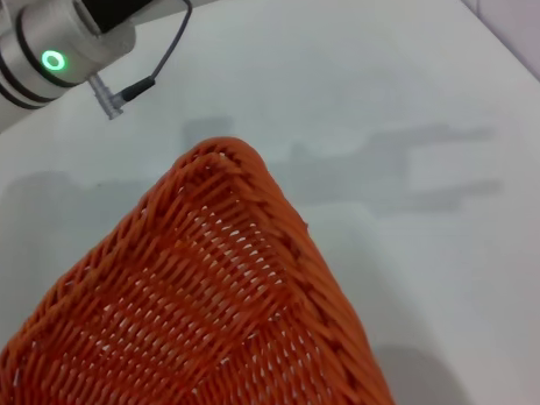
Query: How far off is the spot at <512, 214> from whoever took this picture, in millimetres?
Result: 486mm.
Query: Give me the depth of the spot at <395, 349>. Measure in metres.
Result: 0.432m.
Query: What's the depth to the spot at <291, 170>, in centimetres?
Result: 56.8cm.
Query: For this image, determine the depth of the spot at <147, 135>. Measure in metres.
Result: 0.651m.
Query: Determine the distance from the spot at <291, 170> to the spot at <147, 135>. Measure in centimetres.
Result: 15.9cm.
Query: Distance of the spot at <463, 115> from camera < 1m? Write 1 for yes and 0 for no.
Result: 1
